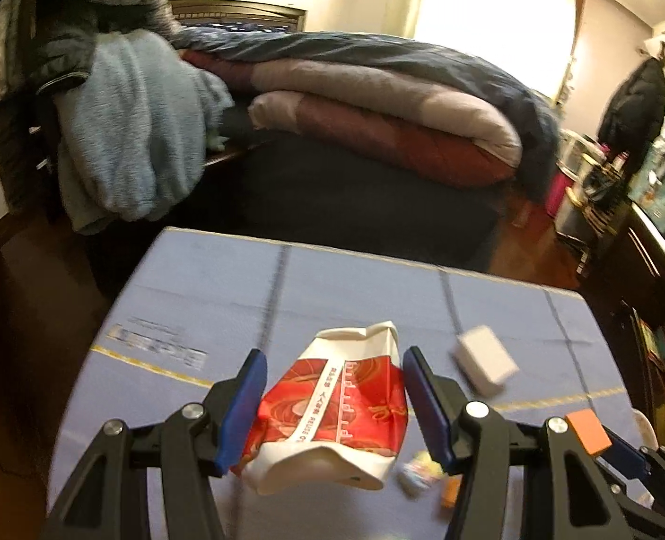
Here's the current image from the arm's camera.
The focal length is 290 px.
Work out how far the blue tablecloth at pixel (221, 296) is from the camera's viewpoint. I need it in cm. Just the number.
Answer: 22.9
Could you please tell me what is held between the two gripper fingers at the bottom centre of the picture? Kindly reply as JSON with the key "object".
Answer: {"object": "crumpled red and white food packet"}
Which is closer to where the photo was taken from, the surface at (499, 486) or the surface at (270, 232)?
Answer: surface at (499, 486)
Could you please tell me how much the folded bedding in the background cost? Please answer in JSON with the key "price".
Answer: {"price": "can't tell from the photo"}
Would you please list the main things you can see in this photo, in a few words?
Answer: Gripper, wrapper, blue mat, small blocks, folded bedding, bed, window, hanging jacket
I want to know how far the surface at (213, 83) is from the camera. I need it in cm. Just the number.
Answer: 47.2
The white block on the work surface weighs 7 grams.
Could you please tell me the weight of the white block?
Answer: 7 grams
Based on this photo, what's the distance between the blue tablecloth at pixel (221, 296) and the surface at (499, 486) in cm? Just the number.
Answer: 22.9
